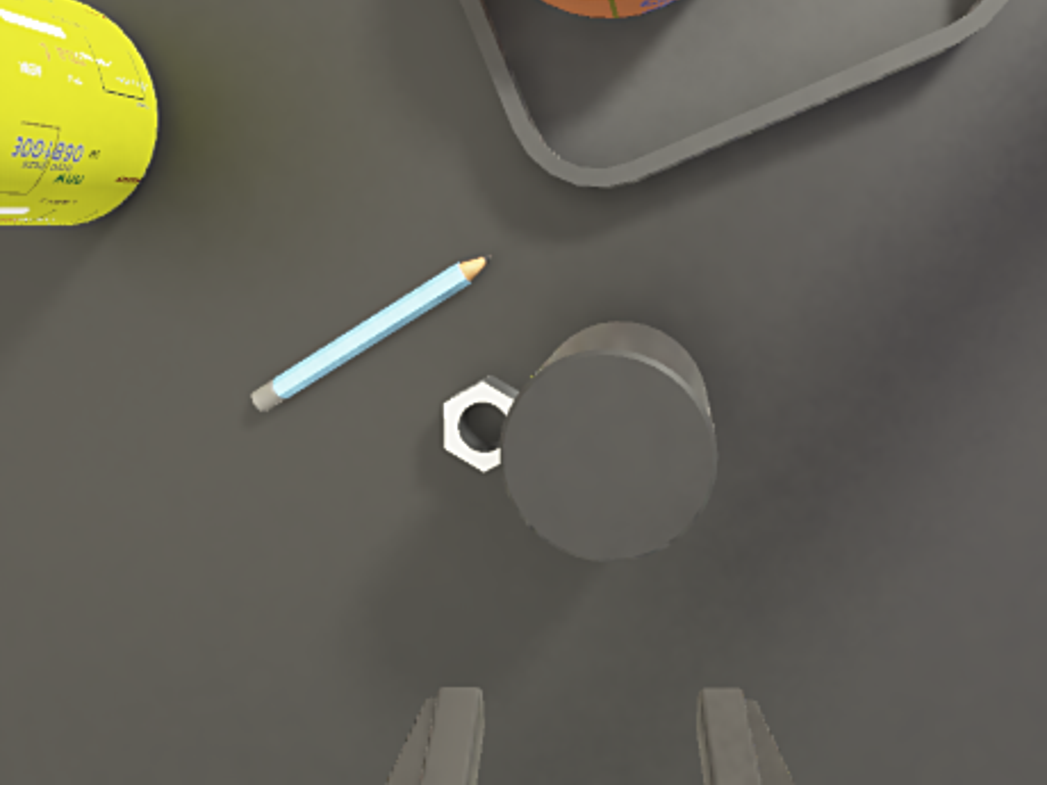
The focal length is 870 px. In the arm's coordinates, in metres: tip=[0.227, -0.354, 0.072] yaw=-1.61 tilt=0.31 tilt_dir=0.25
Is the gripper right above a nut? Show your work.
Nut: at (460, 424)
Where the gripper would land: (621, 523)
Gap right in the image ≈ -0.056 m
Gap up in the image ≈ 0.012 m
Image right, in the arm's axes = (cos(yaw), sin(yaw)) = (cos(-1.61), sin(-1.61)) = (-0.039, -0.999)
Image up, in the arm's axes = (-sin(yaw), cos(yaw)) = (0.999, -0.039)
Move = gap right × image right + gap up × image up = -0.056 × (-0.039, -0.999) + 0.012 × (0.999, -0.039) = (0.014, 0.055) m
Target = tip + move = (0.227, -0.354) + (0.014, 0.055) = (0.241, -0.299) m
Distance to move = √(0.014² + 0.055²) = 0.057 m
Lined up (within 0.02 m)? 0.057 ≥ 0.02, so no
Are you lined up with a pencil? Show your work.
Pencil: at (367, 333)
Where the gripper would land: (621, 523)
Gap right in the image ≈ -0.087 m
Gap up in the image ≈ 0.042 m
Image right, in the arm's axes = (cos(yaw), sin(yaw)) = (cos(-1.61), sin(-1.61)) = (-0.039, -0.999)
Image up, in the arm's axes = (-sin(yaw), cos(yaw)) = (0.999, -0.039)
Move = gap right × image right + gap up × image up = -0.087 × (-0.039, -0.999) + 0.042 × (0.999, -0.039) = (0.045, 0.085) m
Target = tip + move = (0.227, -0.354) + (0.045, 0.085) = (0.272, -0.269) m
Distance to move = √(0.045² + 0.085²) = 0.096 m
Lined up (within 0.02 m)? 0.096 ≥ 0.02, so no
